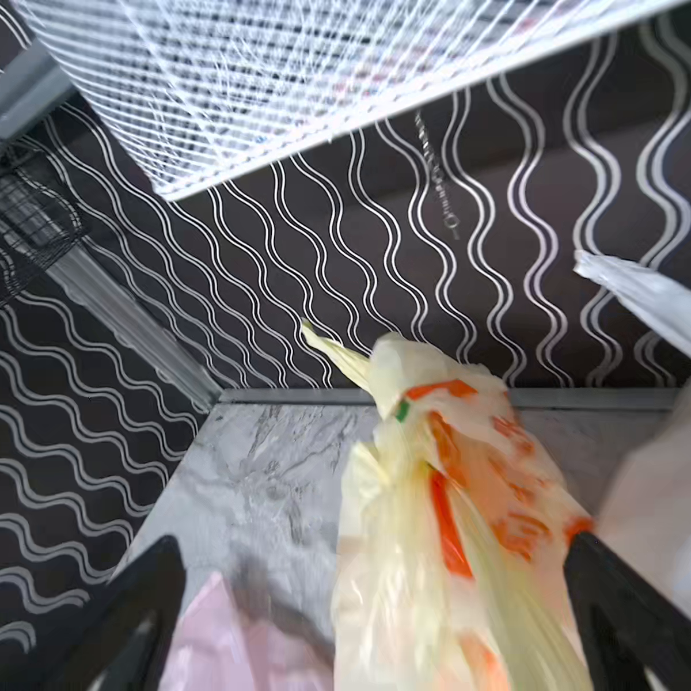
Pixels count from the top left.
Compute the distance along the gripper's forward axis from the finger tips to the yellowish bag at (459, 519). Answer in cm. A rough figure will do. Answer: 6 cm from the fingertips.
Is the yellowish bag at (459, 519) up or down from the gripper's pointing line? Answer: Move down.
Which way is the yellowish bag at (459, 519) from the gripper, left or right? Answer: Right, that's it.
